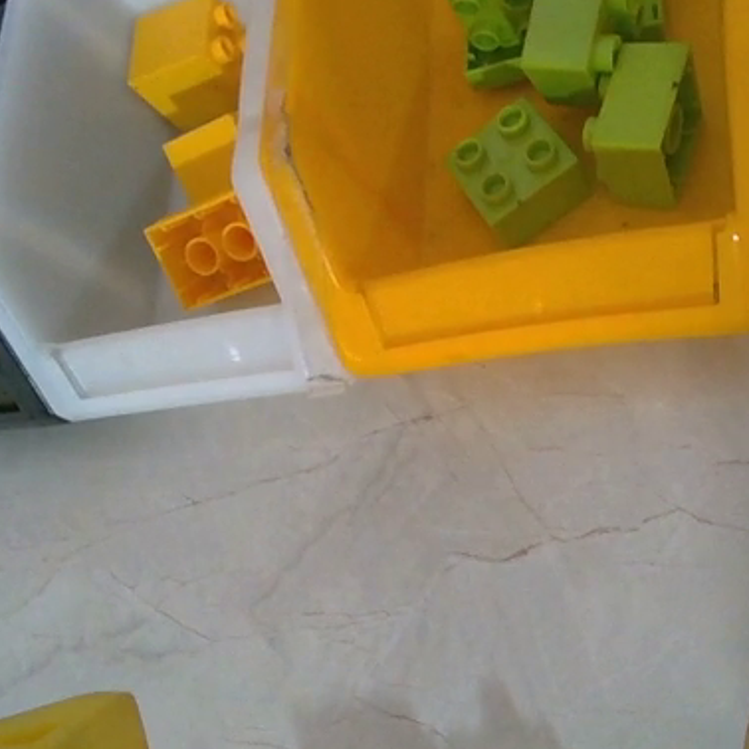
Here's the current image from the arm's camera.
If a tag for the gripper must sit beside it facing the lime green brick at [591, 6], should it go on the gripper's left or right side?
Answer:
Right
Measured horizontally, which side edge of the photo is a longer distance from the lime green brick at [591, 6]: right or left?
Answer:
Left
